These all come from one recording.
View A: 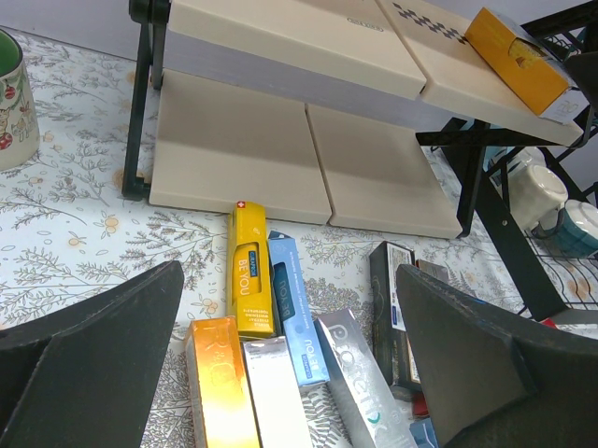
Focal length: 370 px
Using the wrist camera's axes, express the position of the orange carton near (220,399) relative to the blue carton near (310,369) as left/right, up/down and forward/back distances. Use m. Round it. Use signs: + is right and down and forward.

-0.07, +0.00, -0.05

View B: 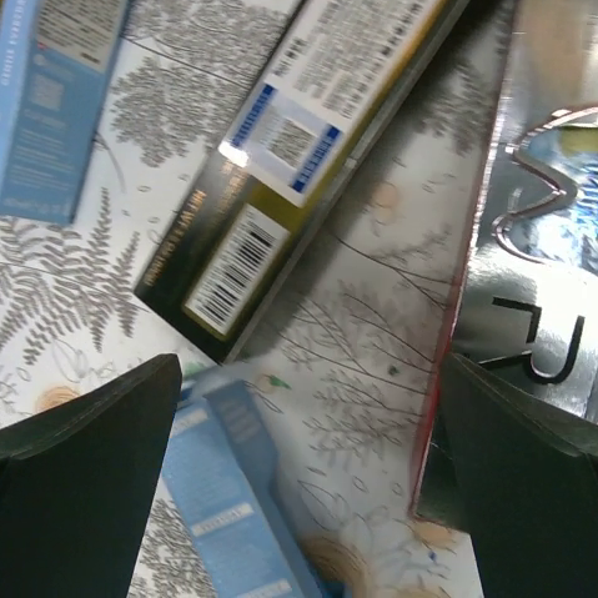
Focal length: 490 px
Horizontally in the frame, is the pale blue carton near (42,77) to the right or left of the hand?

left

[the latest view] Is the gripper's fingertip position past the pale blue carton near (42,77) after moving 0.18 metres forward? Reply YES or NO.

YES.

